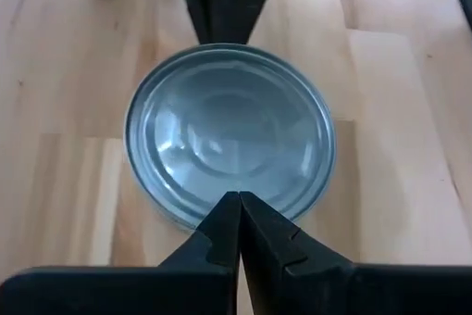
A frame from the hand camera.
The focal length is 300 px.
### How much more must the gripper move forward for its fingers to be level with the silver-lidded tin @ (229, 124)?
In the gripper's forward direction, the gap from the tips to the silver-lidded tin @ (229, 124) measures 0.020 m.

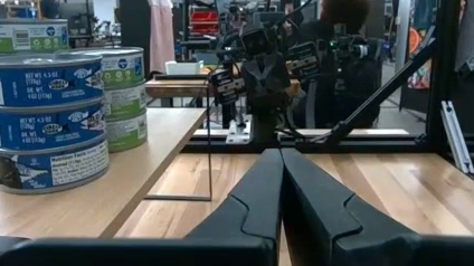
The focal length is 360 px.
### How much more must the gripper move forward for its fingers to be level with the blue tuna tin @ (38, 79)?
In the gripper's forward direction, the gap from the tips to the blue tuna tin @ (38, 79) measures 0.141 m.

